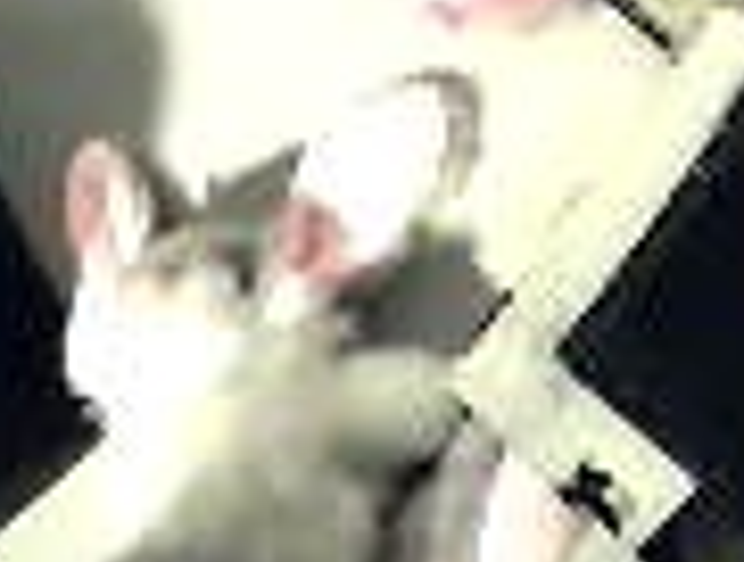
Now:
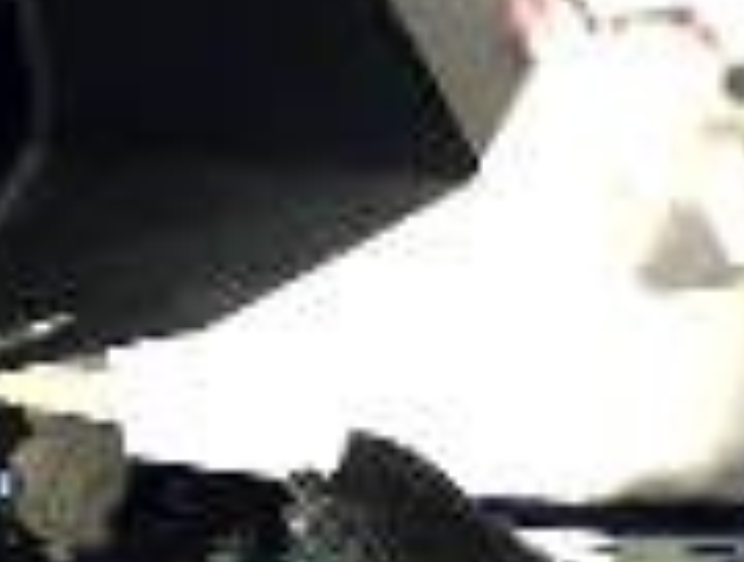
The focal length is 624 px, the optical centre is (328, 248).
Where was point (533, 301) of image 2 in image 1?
out of view
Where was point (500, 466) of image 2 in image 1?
out of view
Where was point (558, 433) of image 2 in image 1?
out of view
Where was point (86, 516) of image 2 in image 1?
out of view
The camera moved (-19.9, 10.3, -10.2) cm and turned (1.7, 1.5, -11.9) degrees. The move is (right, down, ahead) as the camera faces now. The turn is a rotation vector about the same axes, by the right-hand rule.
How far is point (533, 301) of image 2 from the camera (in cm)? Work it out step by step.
Match in image 1: out of view, so can't triangulate
Estimated depth ≈ 34.7 cm
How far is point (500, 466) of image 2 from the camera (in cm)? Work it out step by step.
Match in image 1: out of view, so can't triangulate
Estimated depth ≈ 36.3 cm
